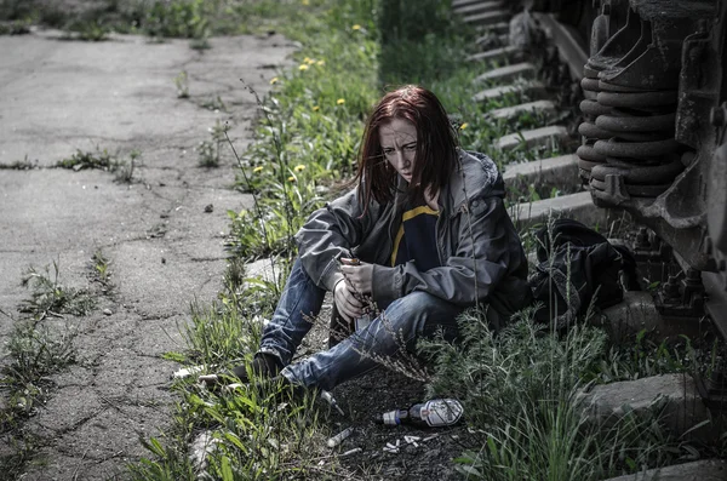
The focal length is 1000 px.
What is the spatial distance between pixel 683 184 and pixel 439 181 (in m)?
0.87

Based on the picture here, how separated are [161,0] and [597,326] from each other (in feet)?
27.1

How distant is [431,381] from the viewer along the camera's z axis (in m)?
3.17

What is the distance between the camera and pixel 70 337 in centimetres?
430

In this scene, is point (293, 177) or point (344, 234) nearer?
point (344, 234)

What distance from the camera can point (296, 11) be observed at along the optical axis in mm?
10828

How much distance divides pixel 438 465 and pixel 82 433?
132cm

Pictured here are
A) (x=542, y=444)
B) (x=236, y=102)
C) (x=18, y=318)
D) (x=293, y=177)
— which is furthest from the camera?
(x=236, y=102)

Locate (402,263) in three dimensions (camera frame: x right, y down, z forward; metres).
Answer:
(0.15, 0.09, 3.87)

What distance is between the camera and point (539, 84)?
22.5 ft

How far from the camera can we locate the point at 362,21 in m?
9.32

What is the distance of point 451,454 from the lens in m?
3.29

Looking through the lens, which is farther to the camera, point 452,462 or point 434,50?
point 434,50

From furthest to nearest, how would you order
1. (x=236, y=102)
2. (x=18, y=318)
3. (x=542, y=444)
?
(x=236, y=102) > (x=18, y=318) > (x=542, y=444)

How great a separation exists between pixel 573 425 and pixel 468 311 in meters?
0.66

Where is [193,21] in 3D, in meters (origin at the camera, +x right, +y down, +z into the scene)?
(-1.74, -2.24, 10.18)

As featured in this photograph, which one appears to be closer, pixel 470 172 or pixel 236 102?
pixel 470 172

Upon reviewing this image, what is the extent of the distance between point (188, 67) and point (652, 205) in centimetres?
613

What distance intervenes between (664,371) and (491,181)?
35.9 inches

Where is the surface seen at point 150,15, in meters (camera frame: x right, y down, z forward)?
(-2.23, -2.36, 10.45)

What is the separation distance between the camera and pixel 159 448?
3.23 meters

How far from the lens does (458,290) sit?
349 cm

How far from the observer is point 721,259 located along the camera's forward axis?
277 cm
